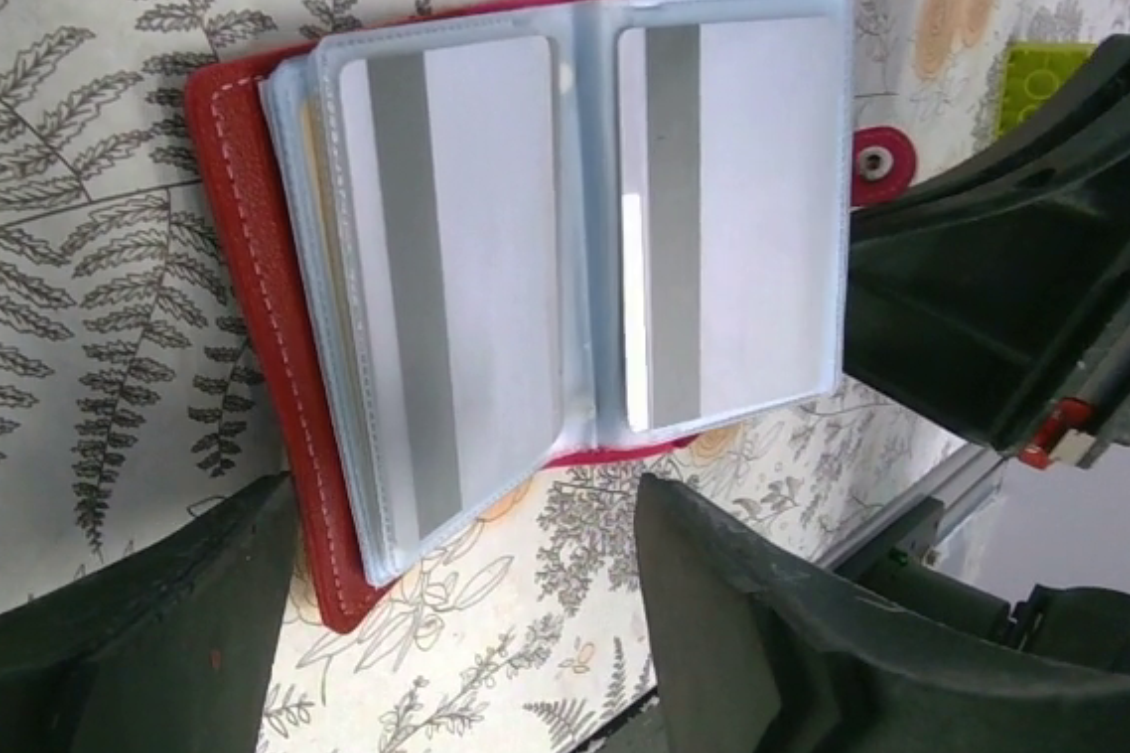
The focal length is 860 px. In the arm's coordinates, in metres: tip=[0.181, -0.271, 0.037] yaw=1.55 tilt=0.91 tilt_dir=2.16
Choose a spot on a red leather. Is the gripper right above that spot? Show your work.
Red leather: pixel (223, 104)
Going straight down, the gripper lands at: (419, 472)
Error right in the picture ≈ -0.025 m
Error up in the picture ≈ 0.065 m
Picture right, in the arm's axes = (cos(yaw), sin(yaw)) = (cos(1.55), sin(1.55)) = (0.021, 1.000)
Picture up, in the arm's axes = (-sin(yaw), cos(yaw)) = (-1.000, 0.021)
Move = error right * picture right + error up * picture up = -0.025 * (0.021, 1.000) + 0.065 * (-1.000, 0.021) = (-0.066, -0.024) m
Target = tip + move = (0.181, -0.271) + (-0.066, -0.024) = (0.115, -0.295) m
Length of the move = sqrt((-0.066)^2 + (-0.024)^2) = 0.070 m
Lined up (within 0.02 m)? 0.070 >= 0.02, so no
